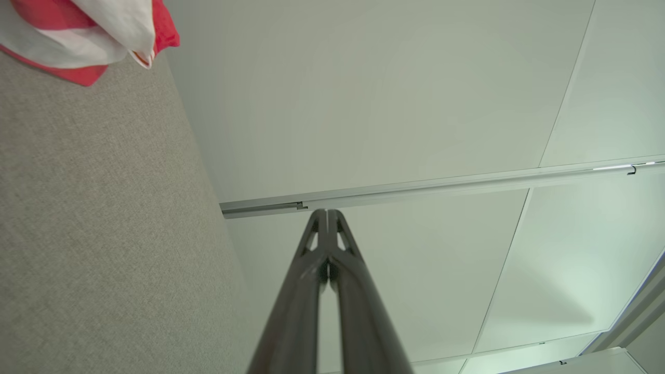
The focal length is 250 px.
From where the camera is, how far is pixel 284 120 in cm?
64.4

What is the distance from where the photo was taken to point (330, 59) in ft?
1.905

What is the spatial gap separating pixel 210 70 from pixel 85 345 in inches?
22.63

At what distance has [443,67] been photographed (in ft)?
1.978

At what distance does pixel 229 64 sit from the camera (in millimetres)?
565

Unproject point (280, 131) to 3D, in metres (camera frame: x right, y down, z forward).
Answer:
(-0.135, -0.173, 0.659)

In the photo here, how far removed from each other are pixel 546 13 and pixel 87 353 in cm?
92.5

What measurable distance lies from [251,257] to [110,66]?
74.1cm

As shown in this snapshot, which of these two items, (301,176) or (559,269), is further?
(559,269)

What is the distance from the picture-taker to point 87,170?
0.578ft

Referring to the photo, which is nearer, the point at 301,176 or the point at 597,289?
the point at 301,176

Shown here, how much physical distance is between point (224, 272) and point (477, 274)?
39.78 inches

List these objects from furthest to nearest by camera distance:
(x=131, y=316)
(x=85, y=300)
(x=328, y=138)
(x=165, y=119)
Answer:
(x=328, y=138) → (x=165, y=119) → (x=131, y=316) → (x=85, y=300)

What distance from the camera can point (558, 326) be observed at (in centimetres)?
136.6

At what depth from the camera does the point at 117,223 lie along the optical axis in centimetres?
19.7

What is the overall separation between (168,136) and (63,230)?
0.554 ft

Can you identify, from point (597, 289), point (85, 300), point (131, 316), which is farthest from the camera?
point (597, 289)

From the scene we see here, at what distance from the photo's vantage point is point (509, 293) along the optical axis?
1.144 m

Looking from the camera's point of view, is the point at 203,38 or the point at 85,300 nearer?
the point at 85,300

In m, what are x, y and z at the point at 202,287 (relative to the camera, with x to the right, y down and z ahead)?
(-0.166, 0.114, 0.322)

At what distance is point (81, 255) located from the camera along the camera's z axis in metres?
0.163

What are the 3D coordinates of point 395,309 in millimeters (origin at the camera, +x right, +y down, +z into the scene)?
(271, 482, 1092)

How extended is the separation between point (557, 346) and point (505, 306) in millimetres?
735
